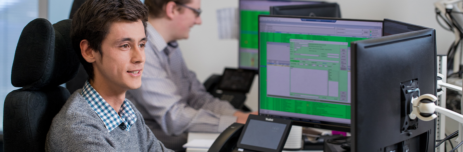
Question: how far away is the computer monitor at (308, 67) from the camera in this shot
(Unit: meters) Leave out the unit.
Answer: 1.716

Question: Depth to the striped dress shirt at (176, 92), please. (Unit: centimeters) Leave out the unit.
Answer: 227.1

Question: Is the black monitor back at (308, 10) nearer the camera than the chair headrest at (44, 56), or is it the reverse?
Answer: chair headrest

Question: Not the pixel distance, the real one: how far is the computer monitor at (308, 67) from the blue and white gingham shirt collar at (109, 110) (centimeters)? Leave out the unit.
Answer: 64.4

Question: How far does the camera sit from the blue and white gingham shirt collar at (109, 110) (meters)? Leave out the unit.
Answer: 1.501

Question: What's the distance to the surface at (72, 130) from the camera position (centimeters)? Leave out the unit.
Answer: 138.3

